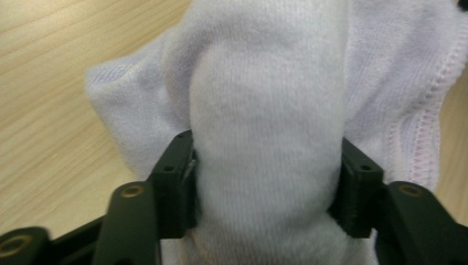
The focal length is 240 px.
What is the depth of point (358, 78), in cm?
12.5
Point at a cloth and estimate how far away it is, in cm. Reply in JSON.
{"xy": [282, 75], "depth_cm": 7.0}
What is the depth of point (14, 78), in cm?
13.6
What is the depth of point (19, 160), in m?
0.121
